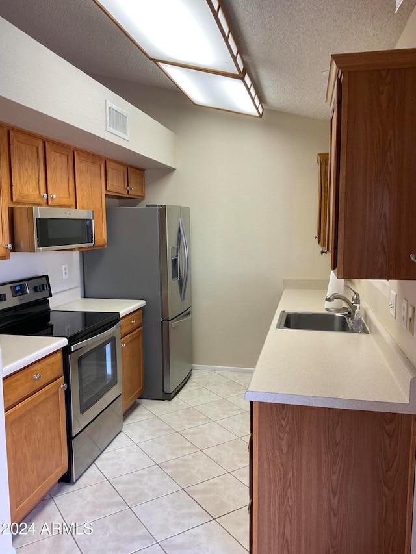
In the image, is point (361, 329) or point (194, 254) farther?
point (194, 254)

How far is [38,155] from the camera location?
258cm

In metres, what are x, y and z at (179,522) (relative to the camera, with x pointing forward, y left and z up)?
(2.17, 0.14, -1.23)

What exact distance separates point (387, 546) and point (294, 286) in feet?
8.87

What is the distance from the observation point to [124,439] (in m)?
3.04

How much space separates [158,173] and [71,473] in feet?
9.33

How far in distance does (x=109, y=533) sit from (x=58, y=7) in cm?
285

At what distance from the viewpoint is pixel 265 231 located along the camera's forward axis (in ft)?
13.7

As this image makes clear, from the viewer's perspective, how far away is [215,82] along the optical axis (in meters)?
2.96

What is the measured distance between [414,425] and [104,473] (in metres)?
1.85

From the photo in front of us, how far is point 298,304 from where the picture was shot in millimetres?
3316

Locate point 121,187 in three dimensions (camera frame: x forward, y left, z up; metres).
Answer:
(3.76, 0.75, 0.78)

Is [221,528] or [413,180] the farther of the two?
[221,528]

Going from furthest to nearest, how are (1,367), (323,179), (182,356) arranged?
(182,356), (323,179), (1,367)

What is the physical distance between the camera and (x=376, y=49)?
6.96ft

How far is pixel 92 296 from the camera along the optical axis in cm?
376

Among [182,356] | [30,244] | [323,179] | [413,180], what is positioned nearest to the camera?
[413,180]

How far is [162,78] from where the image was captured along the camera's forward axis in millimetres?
3826

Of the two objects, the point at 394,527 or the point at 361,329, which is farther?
the point at 361,329

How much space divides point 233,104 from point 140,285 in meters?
1.69

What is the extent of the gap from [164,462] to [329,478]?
4.57ft

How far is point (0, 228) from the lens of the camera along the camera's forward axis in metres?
2.25

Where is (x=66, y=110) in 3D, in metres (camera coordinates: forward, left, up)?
(2.33, 0.76, 0.90)
